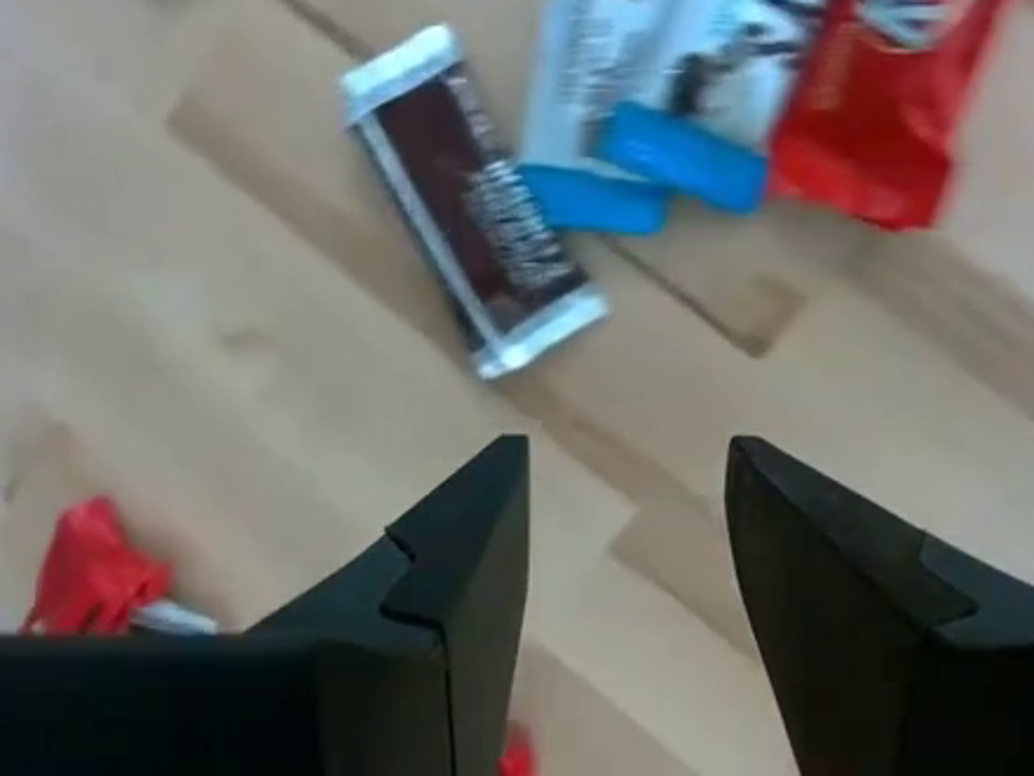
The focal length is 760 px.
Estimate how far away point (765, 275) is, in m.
0.165
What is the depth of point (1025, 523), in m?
0.159
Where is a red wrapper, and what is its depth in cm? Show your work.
Location: (864, 141)
Opposite edges: (822, 37), (971, 88)
Size in pixels = √((971 - 822)² + (88 - 37)²) = 157 px
Physical size ≈ 2.8 cm
Distance = focal length · physical size / size in pixels = 760 · 2.8 / 157 = 13.6 cm
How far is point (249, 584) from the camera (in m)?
0.206
